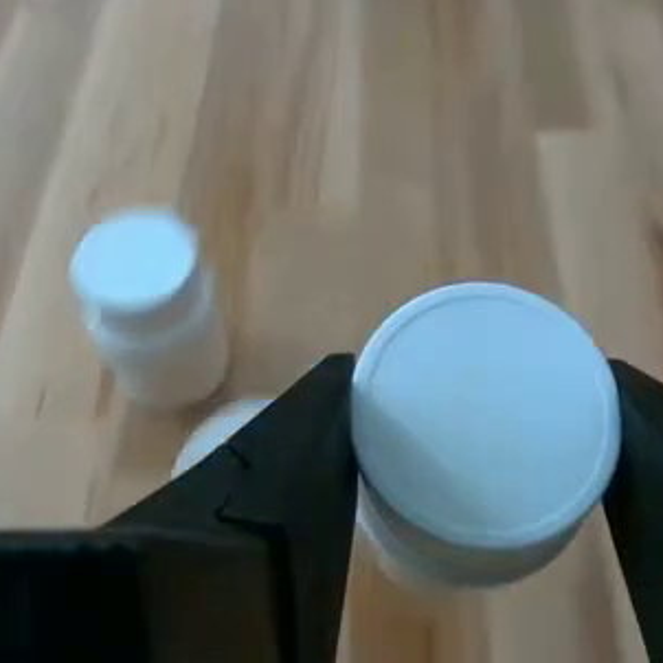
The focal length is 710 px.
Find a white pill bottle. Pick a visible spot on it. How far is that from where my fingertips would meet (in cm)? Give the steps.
Where the fingertips would meet: pixel (487, 398), depth ≈ 11.0 cm
White pill bottle: pixel (484, 420), depth ≈ 9.0 cm
Forward = object depth - fingertip depth = 9.0 - 11.0 = -2.0 cm
Right of the fingertips ≈ -0.2 cm
Down from the fingertips ≈ -0.1 cm
Straight-line distance = sqrt(forward^2 + right^2 + down^2) = sqrt((-2.0)^2 + (-0.2)^2 + (-0.1)^2) = 2.0 cm
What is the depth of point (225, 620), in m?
0.054
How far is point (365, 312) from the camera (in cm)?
28.8
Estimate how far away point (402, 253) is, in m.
0.307
